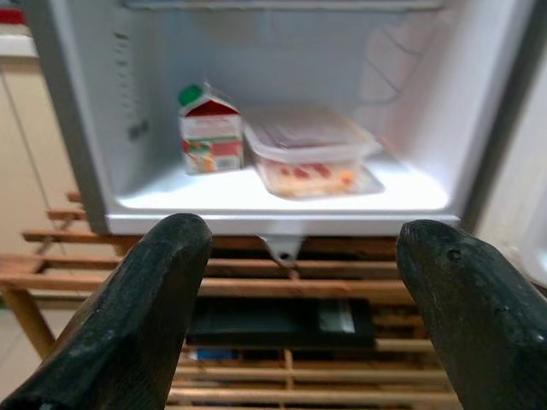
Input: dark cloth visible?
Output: no
Input: I'd like to know how much farther the surface at column 260, row 272 is than the surface at column 525, row 141 from where the camera is. I need it in centimeters. Digits only.
Output: 7.6
Input: Distance, the surface at column 33, row 314 to the surface at column 138, row 146 in centimeters? Digits only.
Output: 21.2
Input: Where in the image can you see a red-and-white carton?
Output: column 209, row 133
